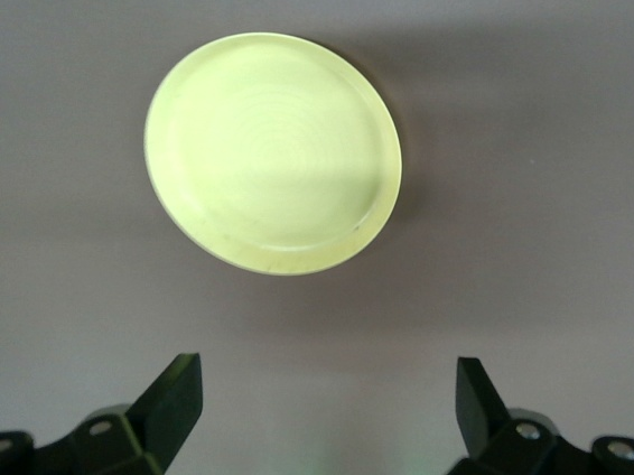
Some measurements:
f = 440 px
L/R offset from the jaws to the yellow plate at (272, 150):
Left: 5 cm.
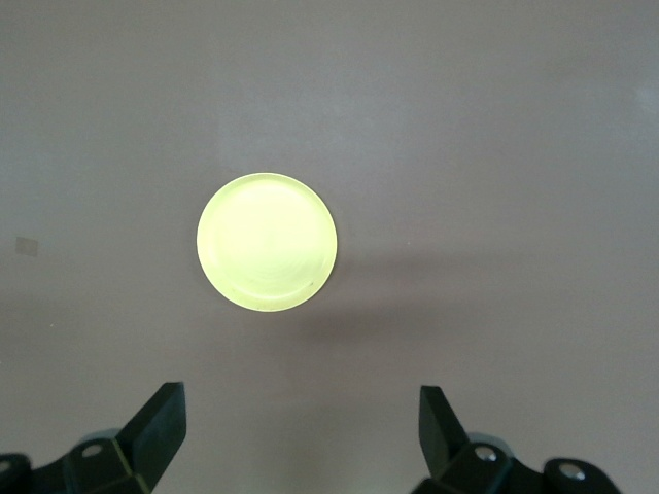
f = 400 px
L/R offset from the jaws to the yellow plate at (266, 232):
Left: 7 cm.
